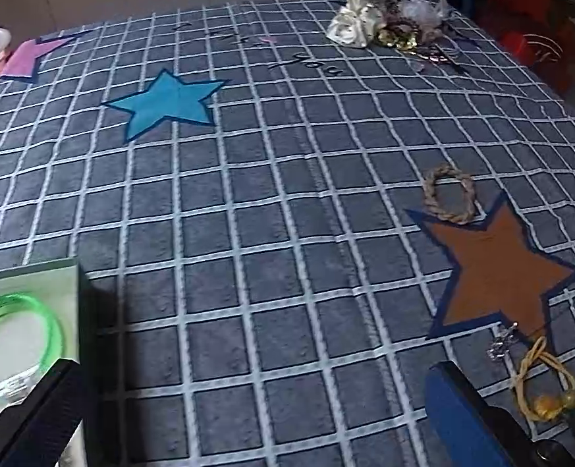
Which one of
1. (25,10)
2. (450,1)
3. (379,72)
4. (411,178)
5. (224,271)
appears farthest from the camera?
(450,1)

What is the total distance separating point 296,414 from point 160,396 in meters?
0.074

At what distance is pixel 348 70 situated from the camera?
1.389 feet

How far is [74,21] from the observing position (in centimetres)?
115.7

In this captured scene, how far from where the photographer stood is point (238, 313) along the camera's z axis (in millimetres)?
237

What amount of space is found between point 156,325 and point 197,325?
26 mm

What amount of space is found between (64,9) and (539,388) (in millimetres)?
1565

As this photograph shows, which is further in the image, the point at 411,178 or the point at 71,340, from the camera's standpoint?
the point at 411,178

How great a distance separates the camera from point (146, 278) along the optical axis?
24.8cm

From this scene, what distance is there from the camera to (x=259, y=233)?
274mm

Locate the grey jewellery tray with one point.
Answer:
(74,298)

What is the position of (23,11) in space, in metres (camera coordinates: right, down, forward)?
(-0.899, -0.792, 1.041)

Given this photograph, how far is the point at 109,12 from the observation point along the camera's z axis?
118.1 centimetres

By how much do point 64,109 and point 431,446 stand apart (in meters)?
0.440

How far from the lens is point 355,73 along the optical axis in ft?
1.383

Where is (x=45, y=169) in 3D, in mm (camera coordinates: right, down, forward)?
(-213, -59, 312)

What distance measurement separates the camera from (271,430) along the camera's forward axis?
7.63 inches

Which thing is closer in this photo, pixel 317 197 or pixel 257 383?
pixel 257 383
